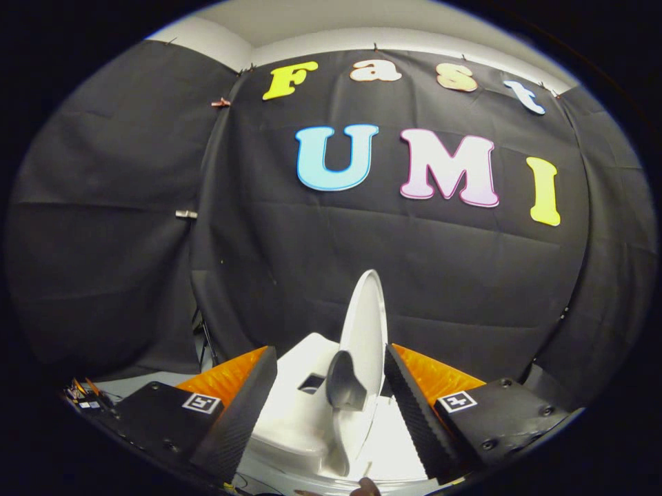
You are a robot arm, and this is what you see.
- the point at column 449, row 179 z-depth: 66 cm
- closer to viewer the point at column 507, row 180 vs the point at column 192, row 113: the point at column 507, row 180
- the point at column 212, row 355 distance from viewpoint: 110 cm
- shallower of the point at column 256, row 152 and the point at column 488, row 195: the point at column 488, row 195
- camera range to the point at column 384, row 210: 74 cm
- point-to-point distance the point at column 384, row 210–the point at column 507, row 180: 49 cm
